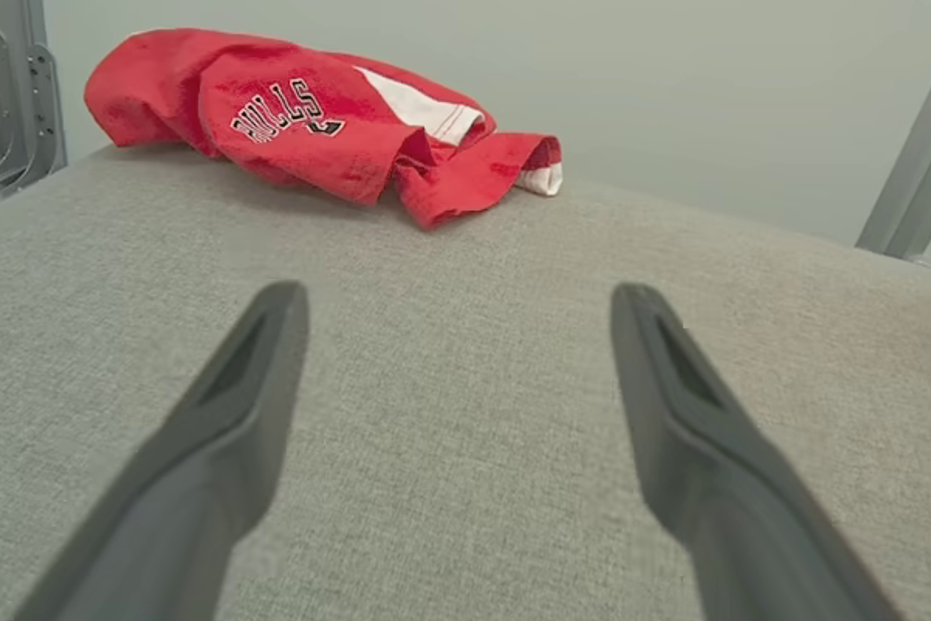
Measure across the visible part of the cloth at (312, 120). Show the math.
Physical size ~ 27.9 cm
Endpoints: (100, 64), (558, 186)
Size in the image = sqrt((558 - 100)**2 + (186 - 64)**2) = 474 px
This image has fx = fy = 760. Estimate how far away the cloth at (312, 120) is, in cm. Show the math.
Distance from the camera = focal length * physical size / size in the image = 760 * 27.9 / 474 = 44.7 cm
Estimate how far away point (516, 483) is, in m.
0.258
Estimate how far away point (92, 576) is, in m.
0.067
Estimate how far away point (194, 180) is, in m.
0.409
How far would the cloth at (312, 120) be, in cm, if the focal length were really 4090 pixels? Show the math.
Distance from the camera = focal length * physical size / size in the image = 4090 * 27.9 / 474 = 240.7 cm
